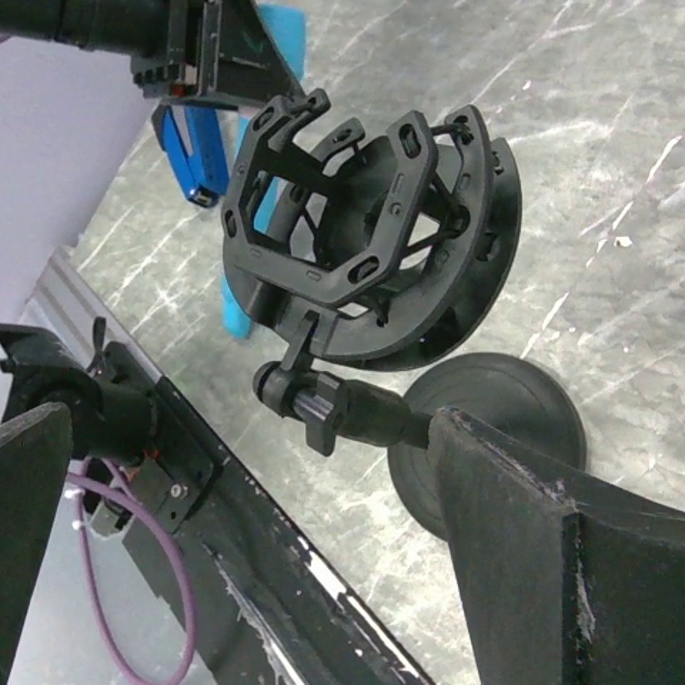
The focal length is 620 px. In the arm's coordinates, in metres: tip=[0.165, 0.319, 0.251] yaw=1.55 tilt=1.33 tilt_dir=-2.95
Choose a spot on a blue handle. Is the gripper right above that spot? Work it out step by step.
Blue handle: at (290, 42)
Spot straight below the gripper: (562, 507)
Error right in the picture ≈ -0.094 m
Error up in the picture ≈ 0.298 m
Picture right, in the arm's axes = (cos(yaw), sin(yaw)) = (cos(1.55), sin(1.55)) = (0.021, 1.000)
Picture up, in the arm's axes = (-sin(yaw), cos(yaw)) = (-1.000, 0.021)
Move = error right × picture right + error up × picture up = -0.094 × (0.021, 1.000) + 0.298 × (-1.000, 0.021) = (-0.300, -0.088) m
Target = tip + move = (0.165, 0.319) + (-0.300, -0.088) = (-0.135, 0.231) m
Length of the move = √((-0.300)² + (-0.088)²) = 0.313 m
Lined up (within 0.02 m)? 0.313 ≥ 0.02, so no
